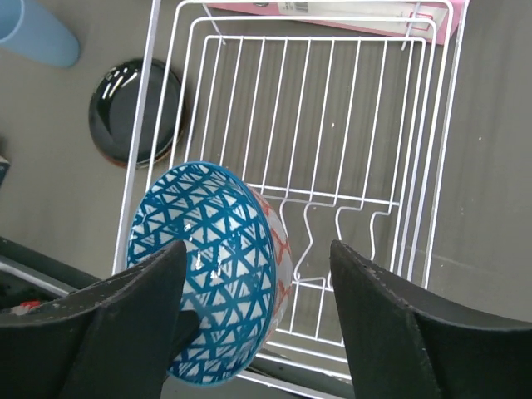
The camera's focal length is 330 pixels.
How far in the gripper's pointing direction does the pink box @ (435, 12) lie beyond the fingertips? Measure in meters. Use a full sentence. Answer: In the pointing direction, the distance still to close between the jaws and the pink box @ (435, 12) is 0.285 meters.
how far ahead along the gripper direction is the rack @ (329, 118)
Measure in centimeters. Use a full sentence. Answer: The gripper's remaining advance to be level with the rack @ (329, 118) is 26.4 centimeters.
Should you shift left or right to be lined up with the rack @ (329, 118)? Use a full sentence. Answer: To reach the rack @ (329, 118), the hand has to go right.
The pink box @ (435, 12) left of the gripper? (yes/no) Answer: No.
